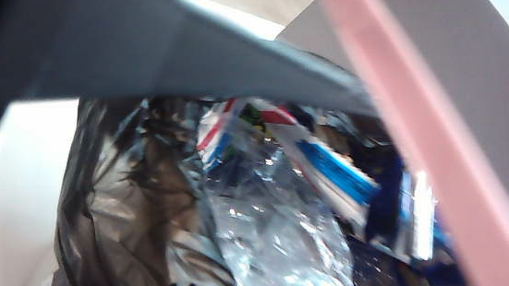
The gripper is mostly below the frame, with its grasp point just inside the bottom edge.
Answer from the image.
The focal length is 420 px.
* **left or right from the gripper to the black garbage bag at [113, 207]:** left
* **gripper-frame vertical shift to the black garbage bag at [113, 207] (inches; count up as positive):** -0.8
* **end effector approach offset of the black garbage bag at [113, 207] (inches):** 1.9
